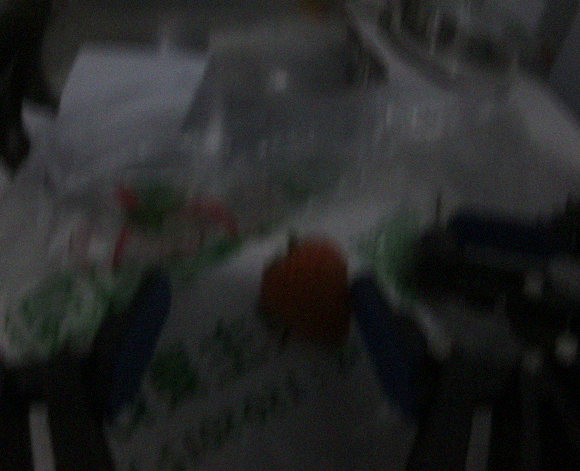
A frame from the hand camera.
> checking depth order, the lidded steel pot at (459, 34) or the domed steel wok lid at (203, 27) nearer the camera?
domed steel wok lid
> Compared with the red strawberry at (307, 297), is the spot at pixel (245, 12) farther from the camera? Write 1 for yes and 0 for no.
1
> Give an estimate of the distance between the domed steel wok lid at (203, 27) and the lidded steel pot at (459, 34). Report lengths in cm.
20.4
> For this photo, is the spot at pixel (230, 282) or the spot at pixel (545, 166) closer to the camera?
spot at pixel (230, 282)
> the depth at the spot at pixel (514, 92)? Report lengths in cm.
29.3
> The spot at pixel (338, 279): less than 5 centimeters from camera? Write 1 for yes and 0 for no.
0
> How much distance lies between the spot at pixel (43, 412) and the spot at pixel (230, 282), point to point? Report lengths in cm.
9.8
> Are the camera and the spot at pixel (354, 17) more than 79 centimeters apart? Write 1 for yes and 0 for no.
0
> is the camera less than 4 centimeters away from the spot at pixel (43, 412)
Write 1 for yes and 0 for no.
0
